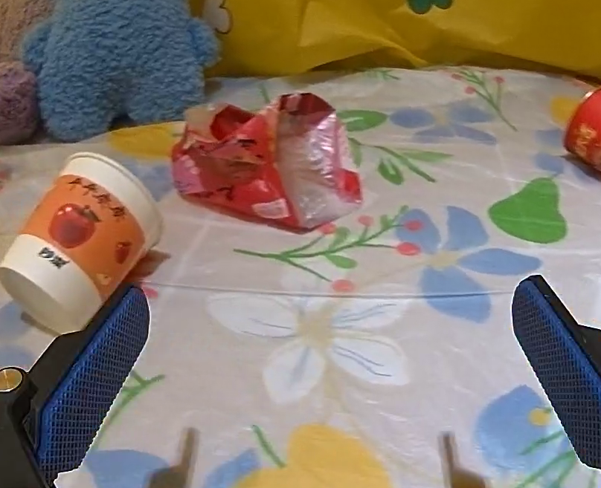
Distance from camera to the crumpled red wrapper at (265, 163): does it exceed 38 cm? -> no
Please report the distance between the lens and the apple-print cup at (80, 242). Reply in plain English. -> Roughly 20.4 cm.
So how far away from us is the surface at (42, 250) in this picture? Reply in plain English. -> 19.2 cm or so.
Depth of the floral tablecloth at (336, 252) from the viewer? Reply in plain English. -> The camera is 27.8 cm from the floral tablecloth at (336, 252).
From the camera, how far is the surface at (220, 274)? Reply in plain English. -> I'd say 26.2 cm.
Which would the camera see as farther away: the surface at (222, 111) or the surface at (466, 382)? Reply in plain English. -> I'd go with the surface at (222, 111).
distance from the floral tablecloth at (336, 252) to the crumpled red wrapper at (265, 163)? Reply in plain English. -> The distance is about 7.2 cm.
